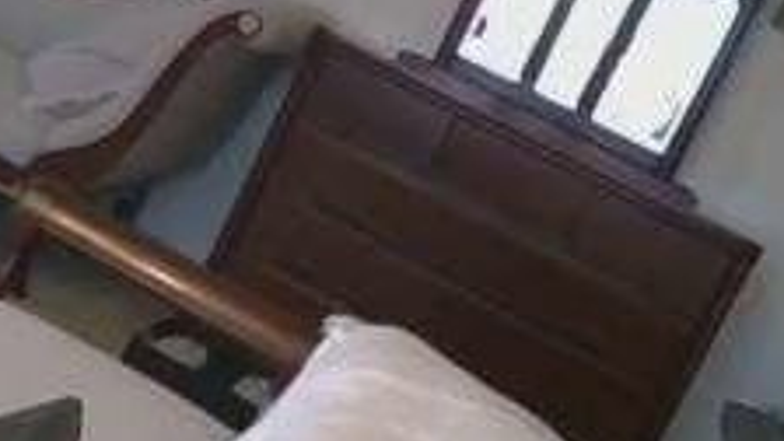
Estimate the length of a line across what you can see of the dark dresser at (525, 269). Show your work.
Physical size ≈ 112.5 cm
Opposite edges: (271, 142), (700, 356)
Size in the image = √((700 − 271)² + (356 − 142)²) = 479 px
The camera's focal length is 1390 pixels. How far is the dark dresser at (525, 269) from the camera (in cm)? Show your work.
Distance from the camera = focal length × physical size / size in the image = 1390 × 112.5 / 479 = 326.5 cm
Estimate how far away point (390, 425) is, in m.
1.474
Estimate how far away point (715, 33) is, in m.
3.596
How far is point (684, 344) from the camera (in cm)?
318.0
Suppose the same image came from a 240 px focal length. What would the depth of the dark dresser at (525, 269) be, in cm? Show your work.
Distance from the camera = focal length × physical size / size in the image = 240 × 112.5 / 479 = 56.4 cm
